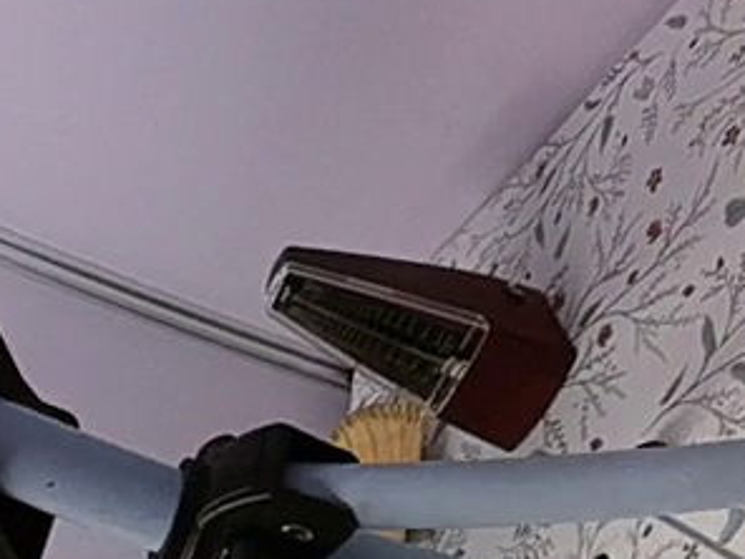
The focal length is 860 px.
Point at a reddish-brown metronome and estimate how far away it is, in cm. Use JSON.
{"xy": [419, 341], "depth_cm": 56.2}
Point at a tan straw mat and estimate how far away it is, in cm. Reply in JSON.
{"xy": [388, 434], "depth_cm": 74.4}
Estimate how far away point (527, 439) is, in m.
0.575
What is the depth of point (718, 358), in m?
0.430
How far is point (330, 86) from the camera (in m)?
0.726
